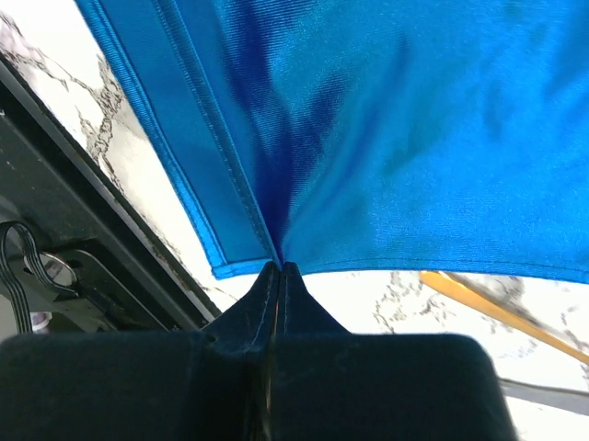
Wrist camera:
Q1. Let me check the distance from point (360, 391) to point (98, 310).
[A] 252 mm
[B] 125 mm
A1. [A] 252 mm

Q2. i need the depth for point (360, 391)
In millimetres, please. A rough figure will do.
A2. 30 mm

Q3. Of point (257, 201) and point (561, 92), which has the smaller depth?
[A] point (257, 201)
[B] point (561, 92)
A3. [B] point (561, 92)

